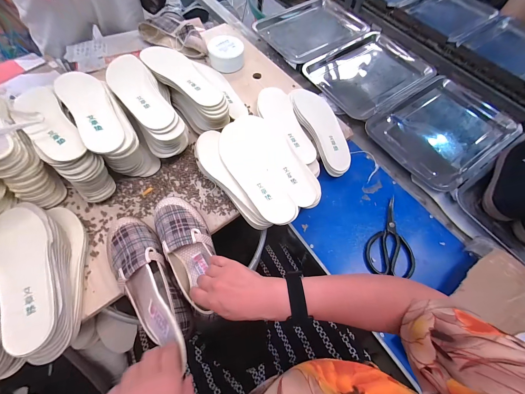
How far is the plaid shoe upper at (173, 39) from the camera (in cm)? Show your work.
Opposite edges: (138, 27), (207, 51)
Actual size parallel to the image plane ≈ 22.9 cm
Size in pixels = √((207 − 138)² + (51 − 27)²) = 73 px
Focal length ≈ 230 px
Distance = focal length × actual size ÷ size in pixels = 230 × 22.9 ÷ 73 = 72.2 cm
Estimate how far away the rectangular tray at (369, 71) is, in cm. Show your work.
Opposite edges: (302, 67), (435, 74)
Actual size parallel to the image plane ≈ 42.9 cm
Size in pixels = √((435 − 302)² + (74 − 67)²) = 133 px
Distance = focal length × actual size ÷ size in pixels = 230 × 42.9 ÷ 133 = 74.2 cm
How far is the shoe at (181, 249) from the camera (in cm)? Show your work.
Opposite edges: (169, 196), (212, 315)
Actual size parallel to the image plane ≈ 23.0 cm
Size in pixels = √((212 − 169)² + (315 − 196)²) = 127 px
Distance = focal length × actual size ÷ size in pixels = 230 × 23.0 ÷ 127 = 41.7 cm
